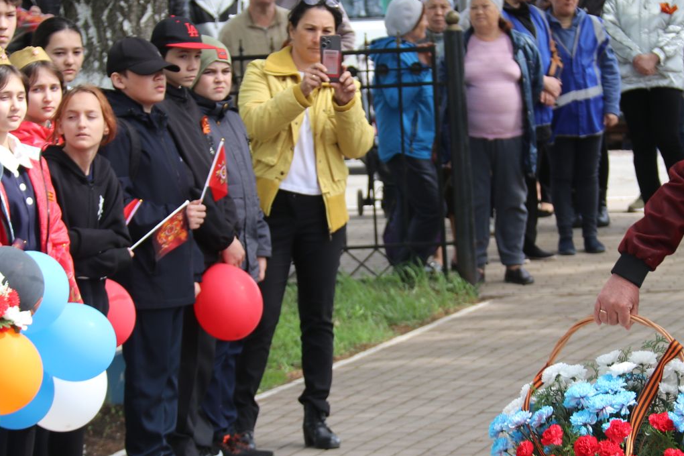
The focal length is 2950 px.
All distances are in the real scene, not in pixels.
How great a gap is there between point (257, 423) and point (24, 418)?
4616mm

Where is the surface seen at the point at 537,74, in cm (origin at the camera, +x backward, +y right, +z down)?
(-2160, 143, -113)

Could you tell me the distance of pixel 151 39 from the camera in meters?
13.5

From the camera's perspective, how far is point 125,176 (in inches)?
497

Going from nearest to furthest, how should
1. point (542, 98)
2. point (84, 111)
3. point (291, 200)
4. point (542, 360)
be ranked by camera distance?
point (84, 111), point (291, 200), point (542, 360), point (542, 98)

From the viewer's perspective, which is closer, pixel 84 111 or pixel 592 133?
pixel 84 111

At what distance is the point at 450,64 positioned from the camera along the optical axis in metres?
20.7

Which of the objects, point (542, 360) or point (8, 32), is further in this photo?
point (542, 360)

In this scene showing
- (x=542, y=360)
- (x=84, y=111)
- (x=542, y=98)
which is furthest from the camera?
(x=542, y=98)

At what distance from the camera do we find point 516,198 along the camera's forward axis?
2127 cm

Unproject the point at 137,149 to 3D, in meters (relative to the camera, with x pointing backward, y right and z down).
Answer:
(-12.68, -0.88, -0.34)

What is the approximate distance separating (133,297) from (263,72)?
207 centimetres

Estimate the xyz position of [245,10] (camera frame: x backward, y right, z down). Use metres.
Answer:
(-21.28, -0.69, -1.57)

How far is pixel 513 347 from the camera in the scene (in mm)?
18041

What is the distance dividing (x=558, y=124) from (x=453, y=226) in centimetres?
171

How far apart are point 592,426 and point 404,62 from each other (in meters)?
12.9

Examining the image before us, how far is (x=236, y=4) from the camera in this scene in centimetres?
2612

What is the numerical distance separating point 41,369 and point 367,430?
4.52m

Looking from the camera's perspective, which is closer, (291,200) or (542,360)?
(291,200)

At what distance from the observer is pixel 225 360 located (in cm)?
1409

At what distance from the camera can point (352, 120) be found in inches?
546

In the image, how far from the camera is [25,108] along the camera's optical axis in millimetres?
11579

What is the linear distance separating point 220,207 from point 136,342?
877mm
